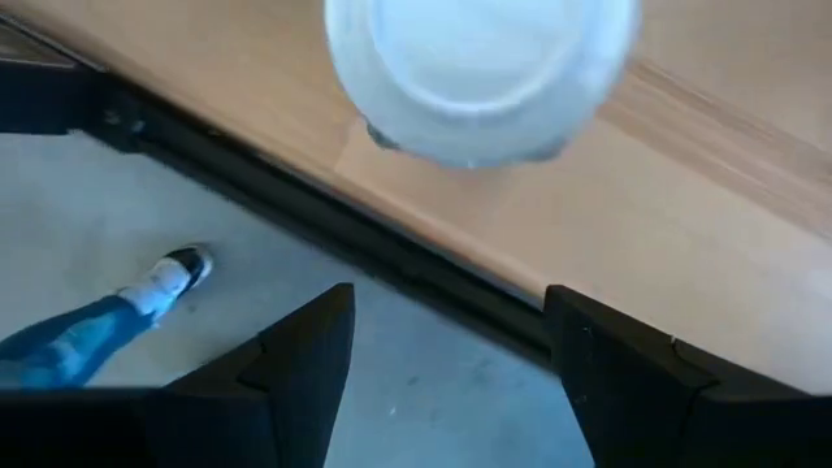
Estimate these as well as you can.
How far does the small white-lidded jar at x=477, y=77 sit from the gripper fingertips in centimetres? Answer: 6.4
